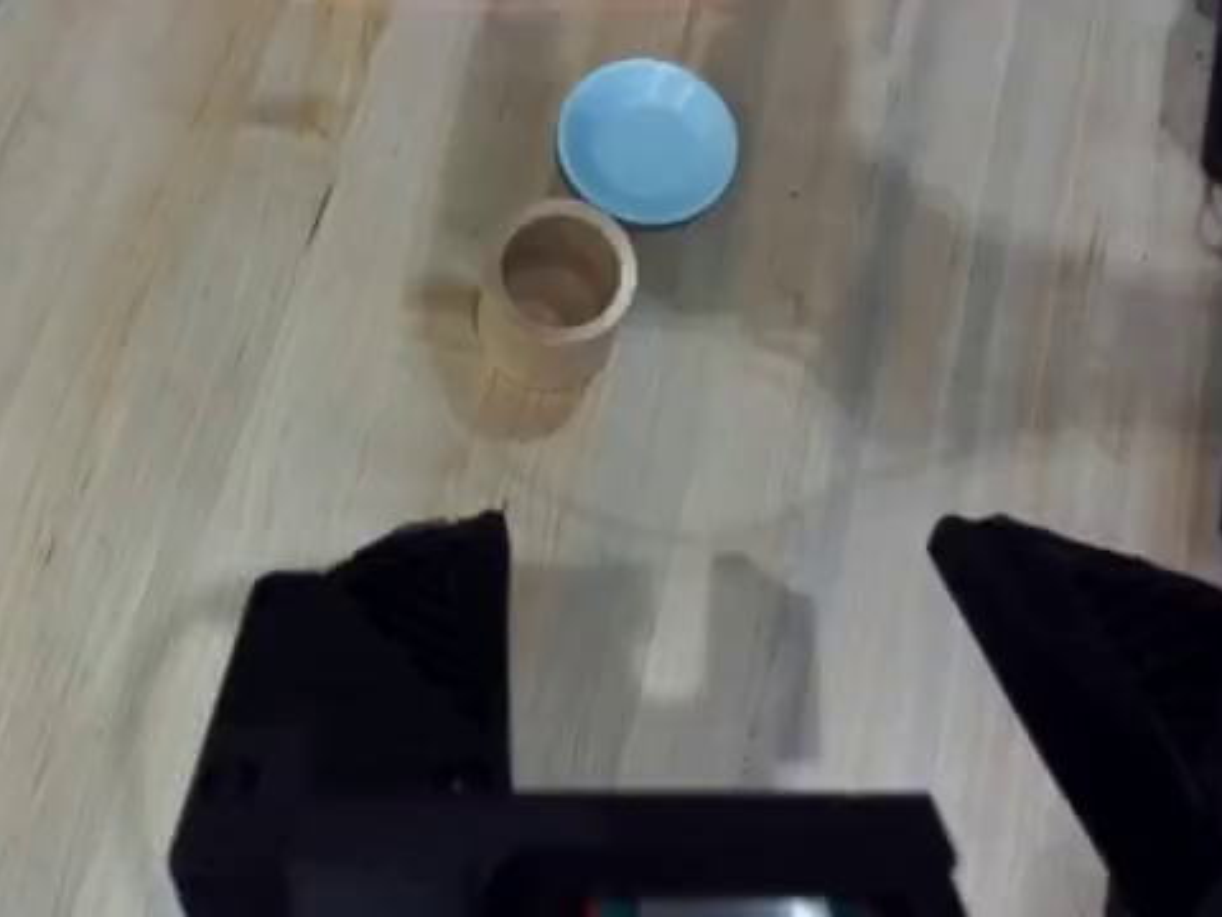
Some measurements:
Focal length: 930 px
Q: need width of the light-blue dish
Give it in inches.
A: 3.1 inches, roughly.
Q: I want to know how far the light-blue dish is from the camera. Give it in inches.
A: Looks like 16.2 inches.
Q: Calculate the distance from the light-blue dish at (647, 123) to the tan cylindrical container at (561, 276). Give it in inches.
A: My estimate is 3.5 inches.
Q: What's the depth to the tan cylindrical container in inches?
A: It's 14.9 inches away.
